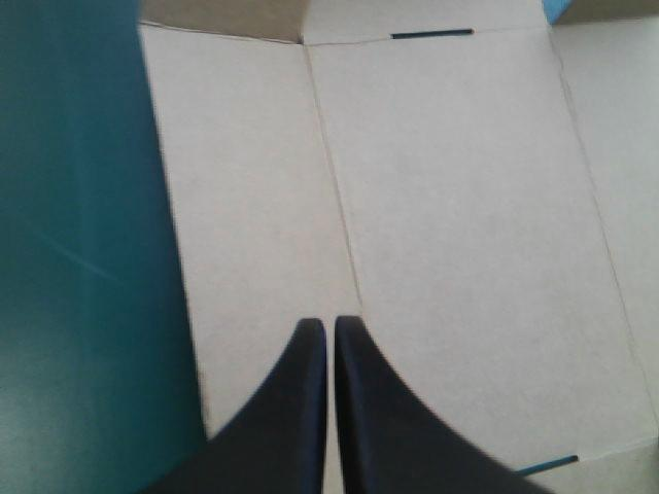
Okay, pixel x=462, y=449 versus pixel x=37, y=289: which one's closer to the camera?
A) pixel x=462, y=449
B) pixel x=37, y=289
A

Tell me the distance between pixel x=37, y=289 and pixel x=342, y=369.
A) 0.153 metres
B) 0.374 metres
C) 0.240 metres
C

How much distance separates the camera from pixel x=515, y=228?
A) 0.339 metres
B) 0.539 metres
A

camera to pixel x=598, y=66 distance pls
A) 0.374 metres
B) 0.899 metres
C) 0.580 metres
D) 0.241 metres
A

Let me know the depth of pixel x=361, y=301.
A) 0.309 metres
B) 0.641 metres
A

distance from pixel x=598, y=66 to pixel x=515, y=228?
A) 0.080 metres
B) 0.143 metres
B

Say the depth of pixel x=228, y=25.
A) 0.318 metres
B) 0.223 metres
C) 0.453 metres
A

